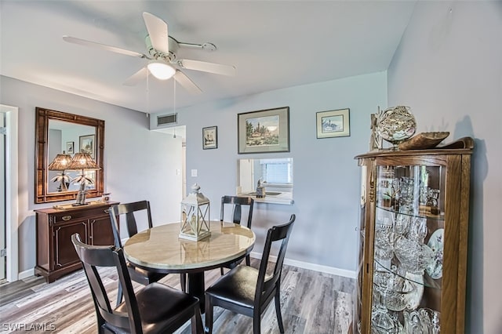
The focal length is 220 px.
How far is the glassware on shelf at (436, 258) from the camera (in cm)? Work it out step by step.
Edge pixels: (437, 229), (435, 279)
Physical size: about 23.1 cm
Size in pixels = sqrt((437 - 435)^2 + (279 - 229)^2) = 50 px
Distance from the camera = focal length * physical size / size in pixels = 220 * 23.1 / 50 = 101.6 cm
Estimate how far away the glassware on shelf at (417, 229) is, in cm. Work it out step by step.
Edge pixels: (419, 217), (419, 242)
Physical size: about 12.7 cm
Size in pixels = 242 - 217 = 25 px
Distance from the camera = focal length * physical size / size in pixels = 220 * 12.7 / 25 = 111.8 cm
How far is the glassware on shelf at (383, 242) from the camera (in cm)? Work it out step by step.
Edge pixels: (384, 228), (383, 260)
Physical size: about 17.1 cm
Size in pixels = sqrt((384 - 383)^2 + (260 - 228)^2) = 32 px
Distance from the camera = focal length * physical size / size in pixels = 220 * 17.1 / 32 = 117.6 cm
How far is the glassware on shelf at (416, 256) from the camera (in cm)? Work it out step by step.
Edge pixels: (394, 249), (432, 262)
Physical size: about 20.9 cm
Size in pixels = sqrt((432 - 394)^2 + (262 - 249)^2) = 40 px
Distance from the camera = focal length * physical size / size in pixels = 220 * 20.9 / 40 = 115.0 cm
